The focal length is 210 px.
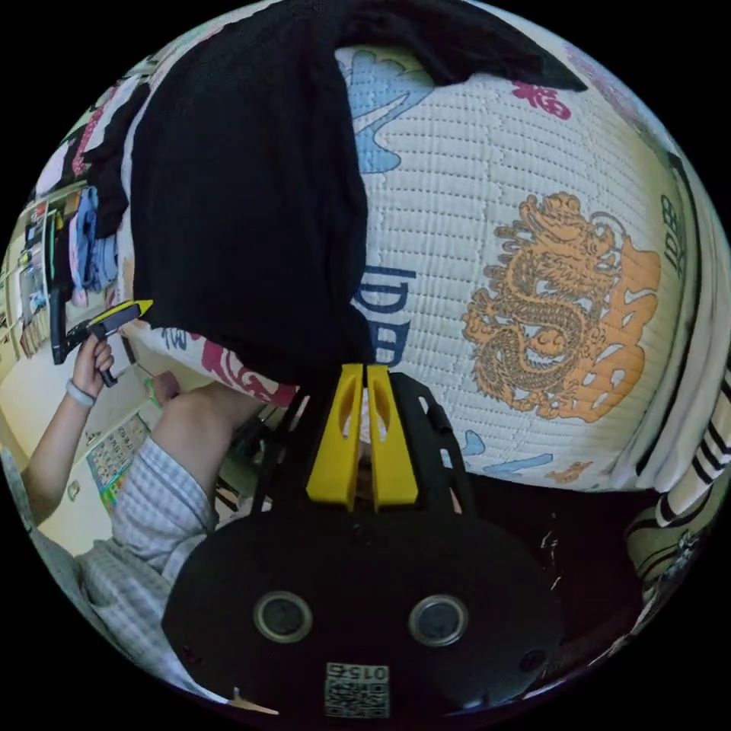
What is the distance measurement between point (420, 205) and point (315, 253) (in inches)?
3.23

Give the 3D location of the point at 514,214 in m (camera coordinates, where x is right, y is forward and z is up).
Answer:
(0.098, 0.097, 0.102)

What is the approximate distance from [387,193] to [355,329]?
0.10m

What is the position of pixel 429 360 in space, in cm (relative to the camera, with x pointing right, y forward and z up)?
(5.3, 16.7, 0.8)

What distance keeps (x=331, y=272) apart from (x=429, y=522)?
0.521 feet

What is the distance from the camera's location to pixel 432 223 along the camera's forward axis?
0.392 feet

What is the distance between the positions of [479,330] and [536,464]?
184mm

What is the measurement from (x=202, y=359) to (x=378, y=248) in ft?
0.94

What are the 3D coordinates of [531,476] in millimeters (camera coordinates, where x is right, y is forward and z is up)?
(214, 203, -134)

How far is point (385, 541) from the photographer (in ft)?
0.14

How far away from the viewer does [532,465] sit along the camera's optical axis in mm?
189

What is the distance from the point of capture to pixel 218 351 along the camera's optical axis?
241 millimetres

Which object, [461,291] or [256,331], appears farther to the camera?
[256,331]

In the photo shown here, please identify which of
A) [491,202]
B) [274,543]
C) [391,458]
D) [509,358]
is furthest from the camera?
[509,358]

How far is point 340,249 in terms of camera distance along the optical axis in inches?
5.50

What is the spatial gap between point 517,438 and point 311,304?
0.23m

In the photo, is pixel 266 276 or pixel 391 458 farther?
pixel 266 276

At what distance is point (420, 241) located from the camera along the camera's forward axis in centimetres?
12.8

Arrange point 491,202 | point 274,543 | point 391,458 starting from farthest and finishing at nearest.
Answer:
1. point 491,202
2. point 391,458
3. point 274,543

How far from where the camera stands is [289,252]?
0.476ft

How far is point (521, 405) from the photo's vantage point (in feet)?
0.52

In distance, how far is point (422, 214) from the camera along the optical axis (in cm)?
11.8

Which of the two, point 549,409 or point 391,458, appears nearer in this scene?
point 391,458
